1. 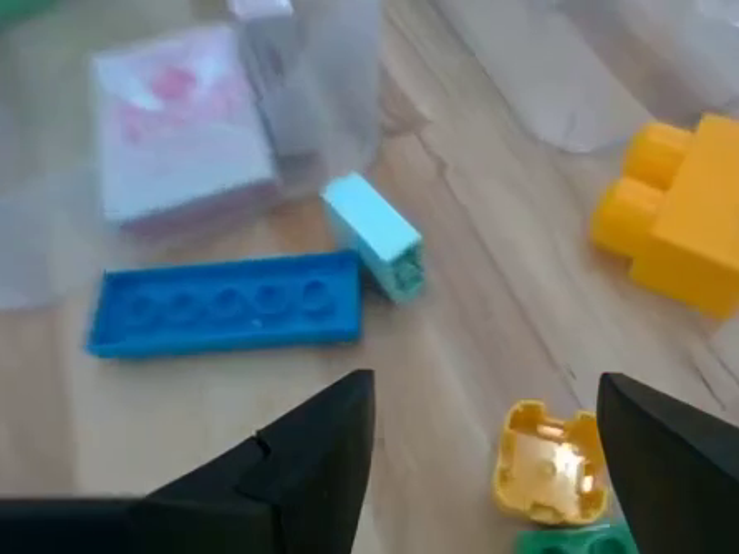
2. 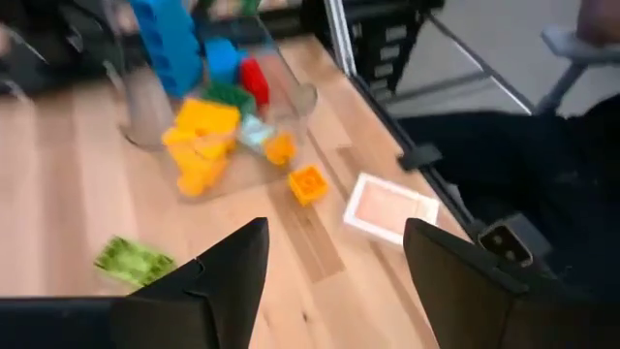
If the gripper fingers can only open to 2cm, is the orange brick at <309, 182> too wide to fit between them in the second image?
yes
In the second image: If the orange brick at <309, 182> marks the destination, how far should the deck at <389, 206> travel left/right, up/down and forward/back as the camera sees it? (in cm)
8.6 to the left, 2.5 up, 0.7 forward
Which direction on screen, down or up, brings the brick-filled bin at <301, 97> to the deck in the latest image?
down
